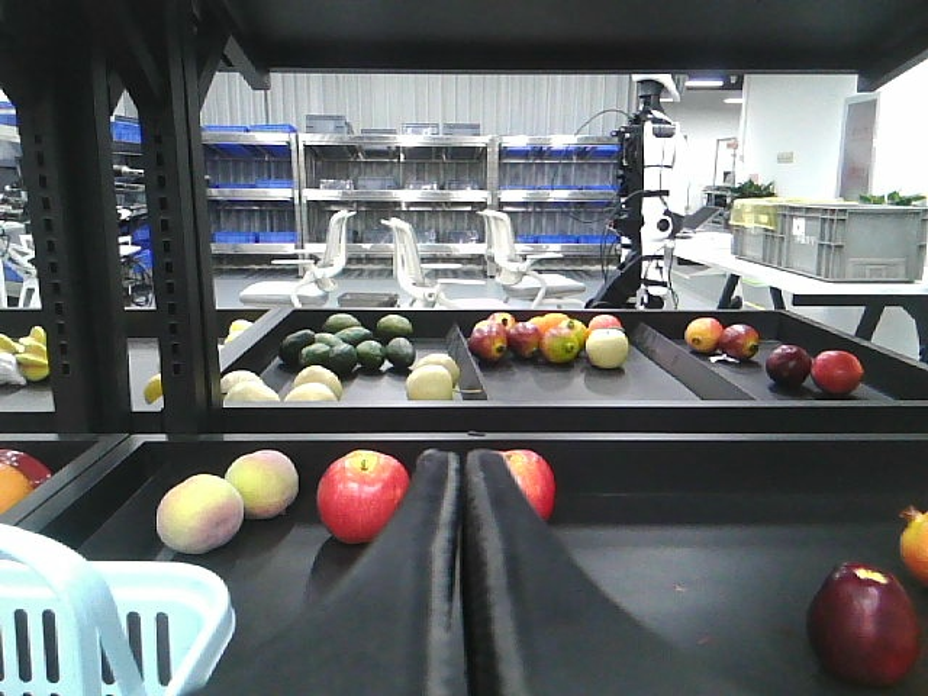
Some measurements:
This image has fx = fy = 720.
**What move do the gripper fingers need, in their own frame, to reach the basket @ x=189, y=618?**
left 14.9 centimetres; down 22.9 centimetres; forward 22.1 centimetres

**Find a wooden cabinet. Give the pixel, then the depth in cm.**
This photo doesn't show any wooden cabinet.

